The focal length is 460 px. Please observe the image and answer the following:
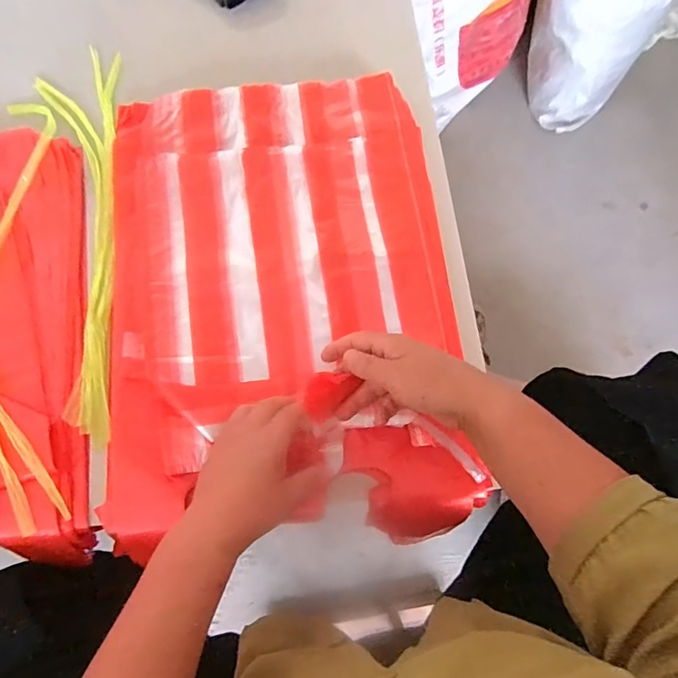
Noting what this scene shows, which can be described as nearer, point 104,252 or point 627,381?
point 104,252

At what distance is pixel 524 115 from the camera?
1190mm

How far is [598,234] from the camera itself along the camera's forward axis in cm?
109.7

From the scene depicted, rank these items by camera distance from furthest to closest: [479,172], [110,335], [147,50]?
1. [479,172]
2. [147,50]
3. [110,335]

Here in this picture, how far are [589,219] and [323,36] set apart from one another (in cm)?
71.6

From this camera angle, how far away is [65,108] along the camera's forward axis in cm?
60.3

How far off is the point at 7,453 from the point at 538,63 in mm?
1289

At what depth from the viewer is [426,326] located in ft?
1.648

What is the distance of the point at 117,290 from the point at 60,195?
0.482 feet

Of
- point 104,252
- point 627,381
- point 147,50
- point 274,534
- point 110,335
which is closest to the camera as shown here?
point 110,335

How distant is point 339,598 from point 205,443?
538 millimetres

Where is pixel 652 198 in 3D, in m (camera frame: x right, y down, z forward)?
(0.708, -0.309, 1.155)

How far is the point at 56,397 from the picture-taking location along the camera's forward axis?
46.6 cm

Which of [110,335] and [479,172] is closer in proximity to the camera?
[110,335]

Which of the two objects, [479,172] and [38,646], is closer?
[38,646]

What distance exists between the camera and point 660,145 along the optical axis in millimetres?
1202

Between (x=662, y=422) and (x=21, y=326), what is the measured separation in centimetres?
73.8

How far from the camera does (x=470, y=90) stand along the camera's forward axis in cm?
110.5

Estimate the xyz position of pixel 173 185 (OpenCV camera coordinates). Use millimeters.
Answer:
(-189, -170, 534)

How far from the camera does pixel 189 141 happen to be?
56.4 centimetres

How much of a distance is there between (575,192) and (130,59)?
0.947 m

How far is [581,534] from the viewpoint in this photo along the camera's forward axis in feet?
1.070

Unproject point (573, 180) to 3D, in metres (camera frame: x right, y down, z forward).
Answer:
(0.535, -0.353, 1.160)
